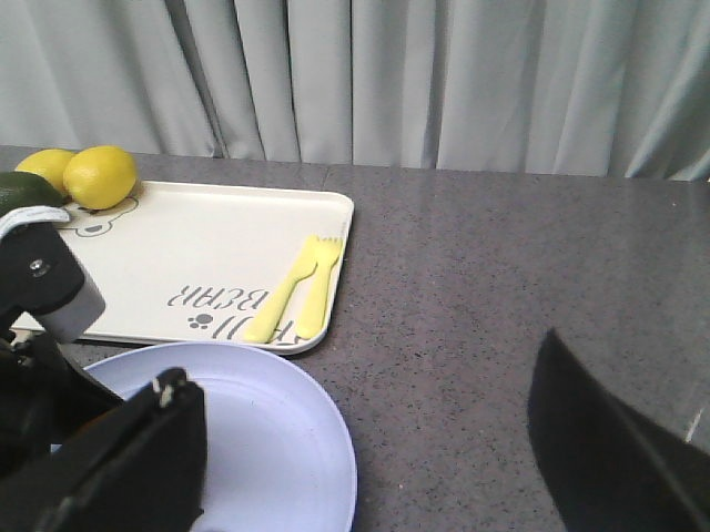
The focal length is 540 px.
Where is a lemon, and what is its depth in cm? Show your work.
Location: (100, 174)
Edges: (69, 192), (134, 160)
Apparent size = √((134 - 69)² + (192 - 160)²) = 72 px
Real size ≈ 7.5 cm
Depth = focal length × real size / apparent size = 540 × 7.5 / 72 = 56.2 cm
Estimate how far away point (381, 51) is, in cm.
64.2
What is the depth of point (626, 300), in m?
0.487
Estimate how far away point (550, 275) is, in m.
0.518
